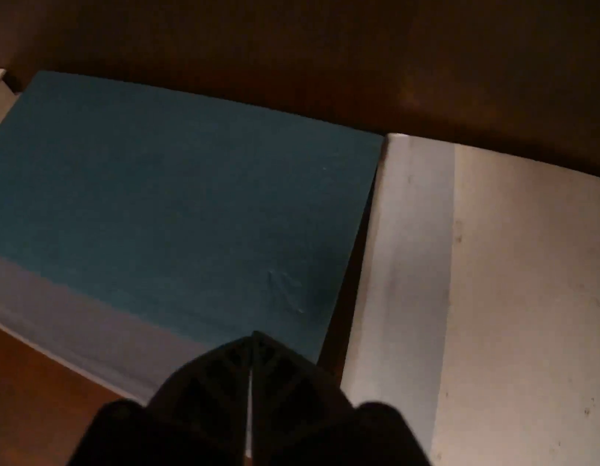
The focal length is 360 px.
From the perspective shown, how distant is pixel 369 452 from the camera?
0.066 m

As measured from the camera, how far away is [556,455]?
0.443 ft

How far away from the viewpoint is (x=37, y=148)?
190 mm

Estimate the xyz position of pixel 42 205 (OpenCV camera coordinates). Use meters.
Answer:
(-0.139, -0.016, 0.173)

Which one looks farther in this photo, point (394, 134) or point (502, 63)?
point (394, 134)

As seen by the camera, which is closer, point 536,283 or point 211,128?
point 536,283

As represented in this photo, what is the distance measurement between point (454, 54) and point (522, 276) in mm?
106

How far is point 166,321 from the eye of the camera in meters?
0.148

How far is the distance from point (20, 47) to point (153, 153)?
0.147 metres

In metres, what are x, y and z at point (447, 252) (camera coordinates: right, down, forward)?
(0.070, 0.009, 0.174)

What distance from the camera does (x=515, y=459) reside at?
13.5 centimetres

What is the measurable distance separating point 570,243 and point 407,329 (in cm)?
9.8

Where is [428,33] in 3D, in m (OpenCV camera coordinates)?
(0.058, -0.088, 0.157)

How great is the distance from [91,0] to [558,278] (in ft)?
0.913

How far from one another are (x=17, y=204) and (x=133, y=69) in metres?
0.110

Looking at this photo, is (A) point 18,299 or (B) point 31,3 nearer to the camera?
(A) point 18,299

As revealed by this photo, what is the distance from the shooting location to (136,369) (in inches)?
5.49

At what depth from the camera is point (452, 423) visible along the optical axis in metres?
0.142

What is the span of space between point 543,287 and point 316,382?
136mm

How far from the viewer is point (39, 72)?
0.219 meters

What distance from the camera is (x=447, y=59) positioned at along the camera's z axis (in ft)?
0.545
